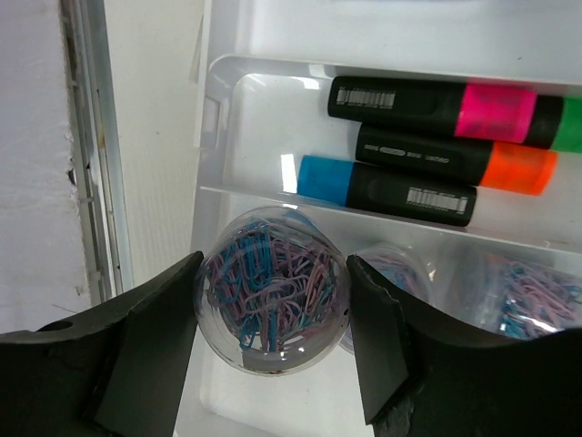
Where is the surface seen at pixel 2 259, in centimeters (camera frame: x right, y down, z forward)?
(-26.8, 3.3, 32.6)

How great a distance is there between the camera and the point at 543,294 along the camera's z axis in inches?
6.73

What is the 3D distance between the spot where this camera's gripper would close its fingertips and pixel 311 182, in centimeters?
8.6

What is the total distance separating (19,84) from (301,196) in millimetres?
263

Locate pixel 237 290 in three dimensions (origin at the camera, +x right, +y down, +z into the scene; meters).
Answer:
(-0.021, 0.026, 0.139)

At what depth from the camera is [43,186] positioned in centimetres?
30.1

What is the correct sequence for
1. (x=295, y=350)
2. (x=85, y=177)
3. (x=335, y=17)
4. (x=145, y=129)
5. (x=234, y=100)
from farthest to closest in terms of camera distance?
1. (x=85, y=177)
2. (x=145, y=129)
3. (x=234, y=100)
4. (x=335, y=17)
5. (x=295, y=350)

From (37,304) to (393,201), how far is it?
0.323 m

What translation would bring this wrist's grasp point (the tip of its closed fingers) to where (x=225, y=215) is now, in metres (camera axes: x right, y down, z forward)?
(-0.040, -0.023, 0.106)

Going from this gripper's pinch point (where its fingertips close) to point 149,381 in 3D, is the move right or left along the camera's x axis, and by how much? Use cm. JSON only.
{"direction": "left", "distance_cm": 3.0}

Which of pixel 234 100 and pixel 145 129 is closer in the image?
pixel 234 100

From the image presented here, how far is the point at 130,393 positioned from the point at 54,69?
0.995 feet

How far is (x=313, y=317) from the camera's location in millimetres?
140

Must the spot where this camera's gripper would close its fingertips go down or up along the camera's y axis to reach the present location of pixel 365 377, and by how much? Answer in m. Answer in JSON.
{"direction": "down", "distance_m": 0.033}

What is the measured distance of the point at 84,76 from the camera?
0.283m

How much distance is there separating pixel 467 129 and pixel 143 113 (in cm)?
22.4

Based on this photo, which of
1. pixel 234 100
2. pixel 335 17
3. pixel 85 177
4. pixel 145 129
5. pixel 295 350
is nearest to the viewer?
pixel 295 350

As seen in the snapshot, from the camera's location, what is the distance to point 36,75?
28.9 cm

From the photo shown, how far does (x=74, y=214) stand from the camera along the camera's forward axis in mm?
295

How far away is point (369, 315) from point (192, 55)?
22.7cm

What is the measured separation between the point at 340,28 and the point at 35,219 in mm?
294

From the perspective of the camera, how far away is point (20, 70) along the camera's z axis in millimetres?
293

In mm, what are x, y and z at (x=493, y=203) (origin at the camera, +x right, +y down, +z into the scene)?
(120, -12, 210)

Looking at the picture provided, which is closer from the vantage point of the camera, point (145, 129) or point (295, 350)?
point (295, 350)

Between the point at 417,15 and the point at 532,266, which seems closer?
the point at 532,266

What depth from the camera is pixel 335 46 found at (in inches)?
8.81

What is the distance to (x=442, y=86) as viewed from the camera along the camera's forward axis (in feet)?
0.607
